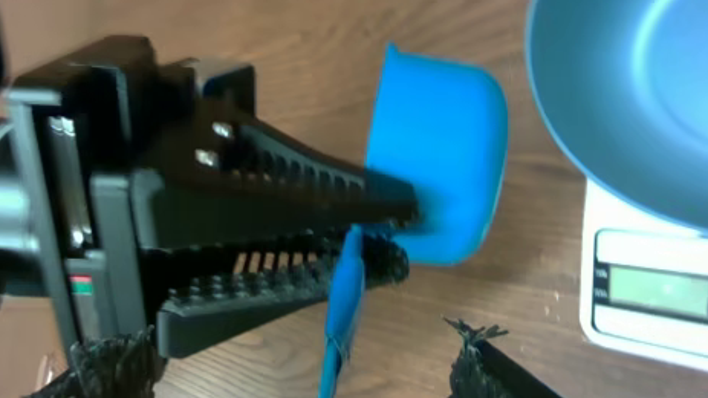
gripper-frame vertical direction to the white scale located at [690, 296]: down
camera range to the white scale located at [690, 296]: 23.4cm
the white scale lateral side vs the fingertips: right
